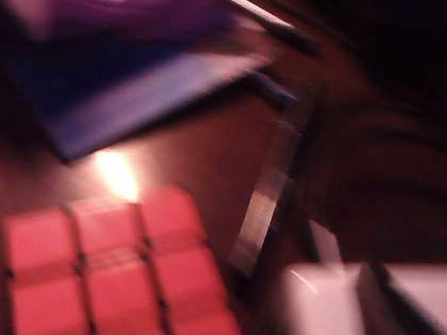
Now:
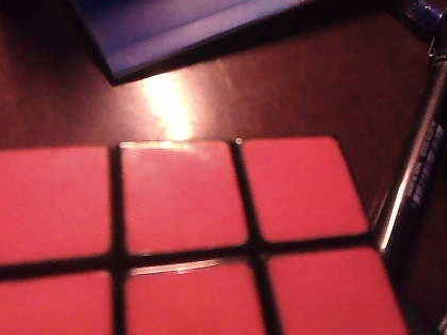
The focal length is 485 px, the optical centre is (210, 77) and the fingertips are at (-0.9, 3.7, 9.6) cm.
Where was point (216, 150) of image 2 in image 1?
[126, 209]
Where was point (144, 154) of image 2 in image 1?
[88, 214]
